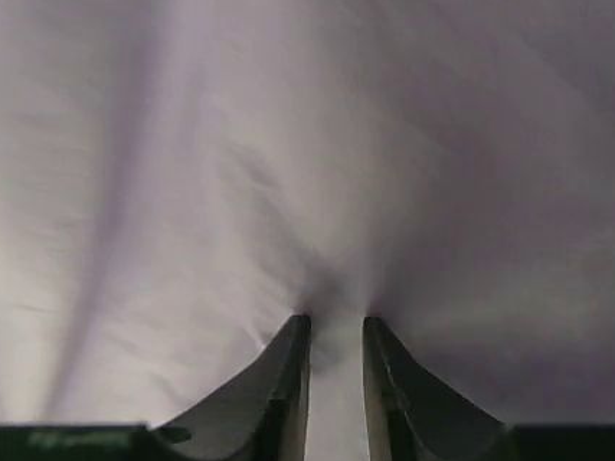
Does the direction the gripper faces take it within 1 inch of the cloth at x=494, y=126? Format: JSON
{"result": false}
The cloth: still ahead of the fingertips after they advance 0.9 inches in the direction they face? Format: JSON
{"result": false}
